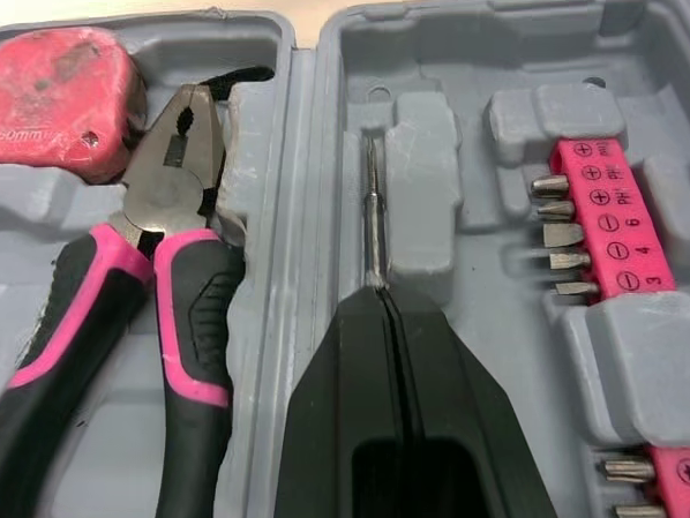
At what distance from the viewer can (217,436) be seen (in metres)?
0.096

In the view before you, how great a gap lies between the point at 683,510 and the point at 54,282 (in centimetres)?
14.4

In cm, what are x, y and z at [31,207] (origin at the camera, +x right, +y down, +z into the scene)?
(-9.1, -1.5, 13.1)

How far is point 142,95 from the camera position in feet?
0.526

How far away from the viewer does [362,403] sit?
0.061 m

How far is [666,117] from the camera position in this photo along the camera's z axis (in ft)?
0.434

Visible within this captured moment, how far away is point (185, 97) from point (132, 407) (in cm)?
9.5

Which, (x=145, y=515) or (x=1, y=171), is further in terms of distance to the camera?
(x=1, y=171)

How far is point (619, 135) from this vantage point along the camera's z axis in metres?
0.122

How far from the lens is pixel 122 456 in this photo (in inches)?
4.08

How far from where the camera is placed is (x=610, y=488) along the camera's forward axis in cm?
9.0

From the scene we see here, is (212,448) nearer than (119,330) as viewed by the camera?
Yes

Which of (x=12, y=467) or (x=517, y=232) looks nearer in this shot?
(x=12, y=467)

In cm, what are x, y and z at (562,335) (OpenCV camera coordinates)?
(4.9, 1.7, 10.2)

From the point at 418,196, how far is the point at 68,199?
104 mm

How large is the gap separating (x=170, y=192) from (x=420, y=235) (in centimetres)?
7.1

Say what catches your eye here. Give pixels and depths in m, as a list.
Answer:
- thin screwdriver shaft (373, 216): 0.120 m
- red tape measure (54, 92): 0.148 m

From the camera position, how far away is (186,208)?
125 mm
